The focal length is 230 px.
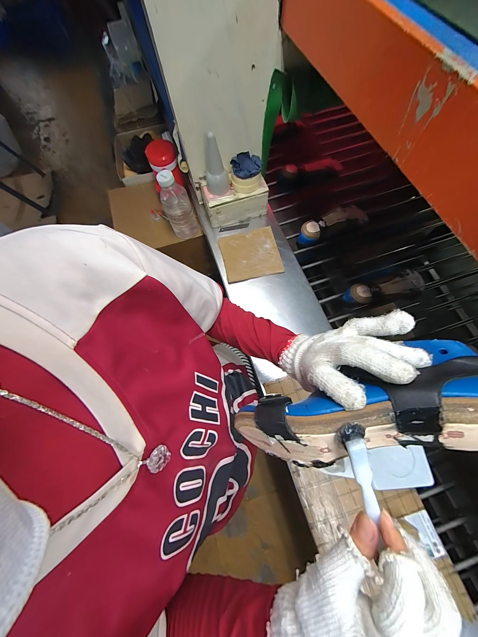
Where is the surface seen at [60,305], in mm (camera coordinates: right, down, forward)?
(-126, -9, 160)

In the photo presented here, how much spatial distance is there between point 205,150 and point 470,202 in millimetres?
624

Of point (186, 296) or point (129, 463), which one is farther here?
point (186, 296)

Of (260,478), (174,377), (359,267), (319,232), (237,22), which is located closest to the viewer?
(174,377)

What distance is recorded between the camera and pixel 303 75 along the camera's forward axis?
526 mm

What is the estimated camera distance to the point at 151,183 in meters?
0.955

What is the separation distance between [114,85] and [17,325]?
1.796m

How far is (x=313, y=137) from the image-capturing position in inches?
38.54

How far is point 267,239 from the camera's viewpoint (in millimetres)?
725

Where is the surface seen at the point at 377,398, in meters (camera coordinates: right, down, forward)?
(0.110, 0.064, 0.181)

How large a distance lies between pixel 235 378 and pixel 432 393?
30.3 cm

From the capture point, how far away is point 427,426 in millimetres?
164

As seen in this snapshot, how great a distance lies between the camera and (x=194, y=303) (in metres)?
0.310

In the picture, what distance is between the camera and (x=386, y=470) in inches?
16.14

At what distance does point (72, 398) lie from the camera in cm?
15.0

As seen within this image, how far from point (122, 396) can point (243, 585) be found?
25.7 centimetres

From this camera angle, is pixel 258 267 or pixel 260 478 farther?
pixel 260 478

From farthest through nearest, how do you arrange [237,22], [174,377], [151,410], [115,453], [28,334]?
1. [237,22]
2. [174,377]
3. [151,410]
4. [115,453]
5. [28,334]

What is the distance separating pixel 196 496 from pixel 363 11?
94.0 centimetres

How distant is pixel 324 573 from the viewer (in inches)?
6.94

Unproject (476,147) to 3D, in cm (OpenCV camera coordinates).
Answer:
(24.1, -17.4, 23.0)

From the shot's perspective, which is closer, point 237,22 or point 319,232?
point 237,22

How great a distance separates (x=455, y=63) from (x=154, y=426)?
0.455 m
